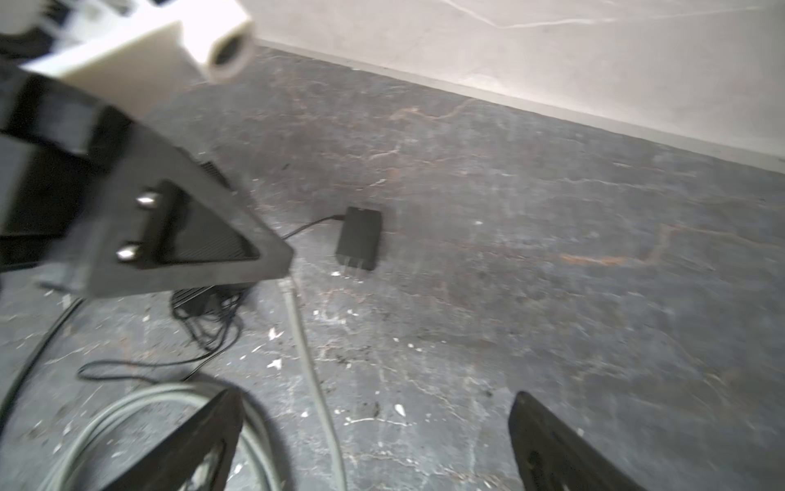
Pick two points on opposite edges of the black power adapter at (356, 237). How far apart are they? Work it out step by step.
Physical size: about 3.9 cm
Opposite edges: (339, 234), (381, 242)
Apparent size = sqrt((381 - 339)^2 + (242 - 234)^2) = 43 px
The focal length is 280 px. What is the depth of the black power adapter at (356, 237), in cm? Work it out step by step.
Depth = focal length * physical size / apparent size = 280 * 3.9 / 43 = 25.4 cm
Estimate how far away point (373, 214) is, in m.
0.262
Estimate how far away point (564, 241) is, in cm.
26.6
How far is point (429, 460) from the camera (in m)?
0.207
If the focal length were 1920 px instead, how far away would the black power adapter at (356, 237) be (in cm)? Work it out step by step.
Depth = focal length * physical size / apparent size = 1920 * 3.9 / 43 = 174.1 cm
